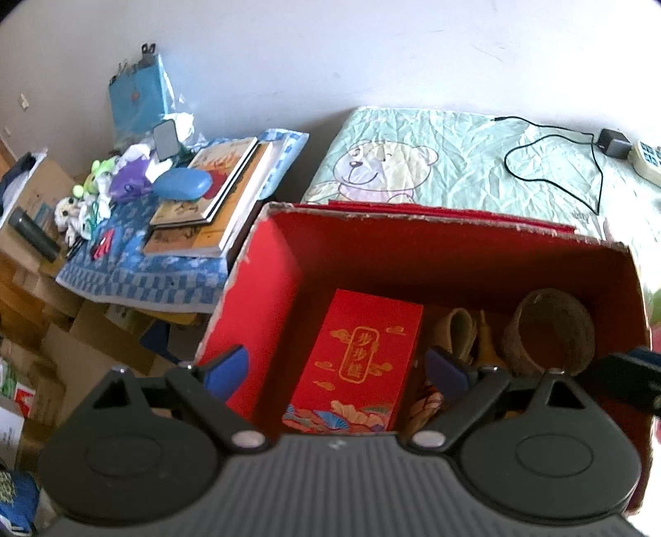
### From the camera, how far is the red cardboard box at column 265, row 298, in mm?
235

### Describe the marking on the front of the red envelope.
It has gold Chinese characters in an outlined frame, with gold cloud shapes around it and a colorful design along the bottom.

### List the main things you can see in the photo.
Red box, red envelope, tape roll, books, plush toys, blue bag, black cable and adapter, printed sheet, cardboard boxes, gripper

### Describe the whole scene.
A black gripper with blue-tipped fingers reaches over an open red box holding a red envelope, a roll of tape and some brown items. Behind it is a pale green sheet with a black cable lying on it. To the left, a surface with a blue checked cloth holds books, plush toys and a blue bag, with cardboard boxes nearby.

### distance camera the green bear-print sheet at column 413, row 157
I need it in mm.
412

